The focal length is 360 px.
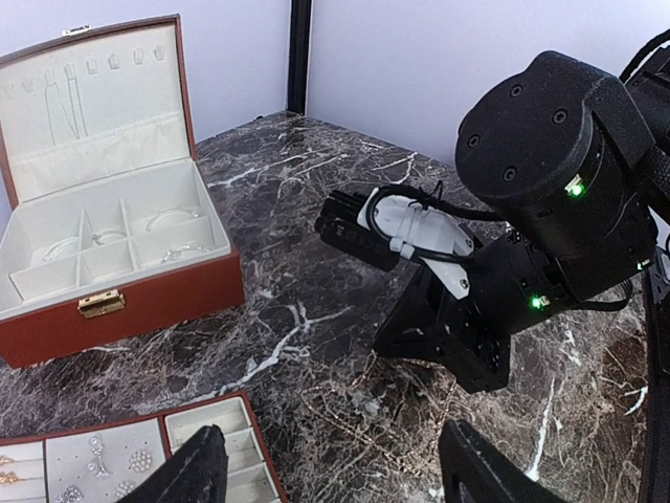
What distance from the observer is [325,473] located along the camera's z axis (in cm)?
20.2

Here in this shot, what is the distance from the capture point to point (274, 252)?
1.190 ft

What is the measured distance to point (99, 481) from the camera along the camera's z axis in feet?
0.513

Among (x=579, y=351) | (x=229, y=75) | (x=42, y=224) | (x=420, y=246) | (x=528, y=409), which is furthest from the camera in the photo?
(x=229, y=75)

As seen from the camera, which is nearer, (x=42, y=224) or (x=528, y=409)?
(x=528, y=409)

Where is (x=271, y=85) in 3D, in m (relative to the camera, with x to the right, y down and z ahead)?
(-0.113, -0.347, 0.686)

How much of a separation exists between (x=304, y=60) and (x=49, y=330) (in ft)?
2.248

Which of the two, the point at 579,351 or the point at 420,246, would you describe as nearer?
the point at 420,246

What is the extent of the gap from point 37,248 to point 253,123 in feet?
1.438

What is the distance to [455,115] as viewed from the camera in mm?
577

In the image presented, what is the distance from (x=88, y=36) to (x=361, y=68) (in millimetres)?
502

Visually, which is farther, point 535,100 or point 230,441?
point 230,441

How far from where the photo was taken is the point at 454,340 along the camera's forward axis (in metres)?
0.173

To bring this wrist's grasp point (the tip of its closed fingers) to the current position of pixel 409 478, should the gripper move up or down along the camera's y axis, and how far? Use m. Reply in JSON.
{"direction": "down", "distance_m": 0.094}

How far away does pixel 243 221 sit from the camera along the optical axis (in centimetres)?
39.8

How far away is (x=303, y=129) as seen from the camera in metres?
0.618

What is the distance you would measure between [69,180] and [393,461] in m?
0.416

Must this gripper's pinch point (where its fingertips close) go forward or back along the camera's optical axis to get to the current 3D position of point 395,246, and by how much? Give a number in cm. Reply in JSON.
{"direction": "forward", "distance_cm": 9.0}

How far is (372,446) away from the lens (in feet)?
0.714

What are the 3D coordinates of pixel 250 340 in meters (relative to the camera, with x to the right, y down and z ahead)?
(-0.061, 0.070, 0.280)

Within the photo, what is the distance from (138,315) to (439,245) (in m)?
0.229

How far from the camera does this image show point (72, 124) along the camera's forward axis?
310 mm

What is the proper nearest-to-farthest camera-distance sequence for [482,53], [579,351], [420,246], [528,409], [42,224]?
[420,246] < [528,409] < [579,351] < [42,224] < [482,53]

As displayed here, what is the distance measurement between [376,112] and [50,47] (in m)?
0.572

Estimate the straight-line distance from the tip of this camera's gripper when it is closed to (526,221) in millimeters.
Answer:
95

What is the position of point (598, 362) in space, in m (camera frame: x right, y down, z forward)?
(0.266, 0.106, 0.270)

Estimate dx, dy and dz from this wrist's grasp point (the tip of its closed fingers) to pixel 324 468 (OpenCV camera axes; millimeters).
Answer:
(-4, 86, 112)
